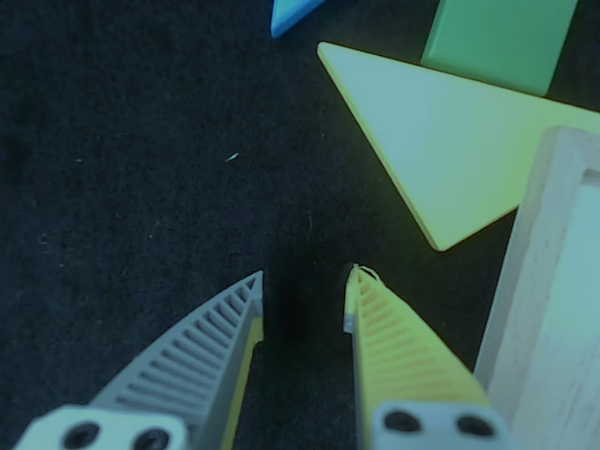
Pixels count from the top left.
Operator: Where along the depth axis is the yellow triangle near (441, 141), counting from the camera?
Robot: ~12 cm.
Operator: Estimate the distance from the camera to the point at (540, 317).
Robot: ~12 cm.
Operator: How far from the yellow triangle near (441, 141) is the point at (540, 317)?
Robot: ~5 cm.
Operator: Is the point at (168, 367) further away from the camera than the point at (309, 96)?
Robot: No.
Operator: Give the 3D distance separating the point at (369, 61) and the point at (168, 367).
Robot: ~9 cm.
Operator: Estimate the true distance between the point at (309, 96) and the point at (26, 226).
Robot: ~10 cm.
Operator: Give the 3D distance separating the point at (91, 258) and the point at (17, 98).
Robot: ~5 cm.
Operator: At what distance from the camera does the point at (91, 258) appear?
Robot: ~13 cm.
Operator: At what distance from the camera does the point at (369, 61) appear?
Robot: ~12 cm.
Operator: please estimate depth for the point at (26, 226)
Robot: ~13 cm.
